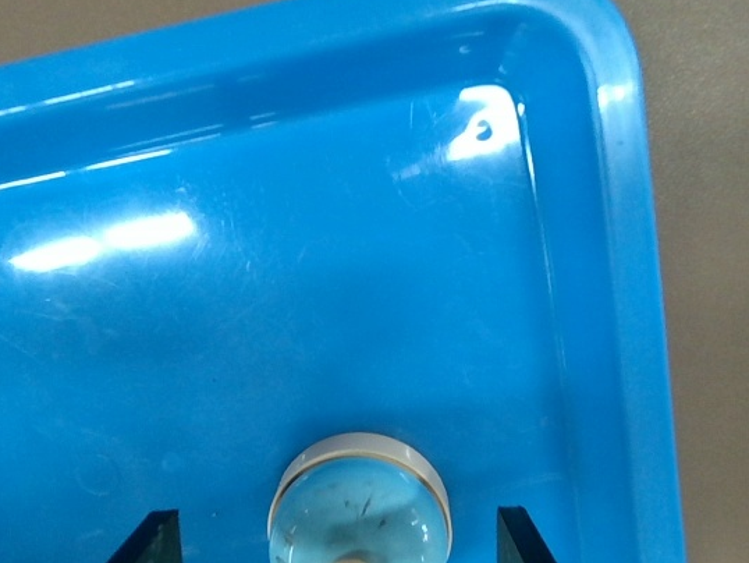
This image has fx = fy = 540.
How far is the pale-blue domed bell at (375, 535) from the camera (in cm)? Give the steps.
Physical size: about 5.9 cm
Endpoints: (267, 535), (451, 535)
Apparent size = 451 - 267 = 184 px
Depth = focal length * physical size / apparent size = 540 * 5.9 / 184 = 17.3 cm
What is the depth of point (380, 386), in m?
0.187
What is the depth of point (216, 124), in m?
0.169
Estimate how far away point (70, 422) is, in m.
0.196
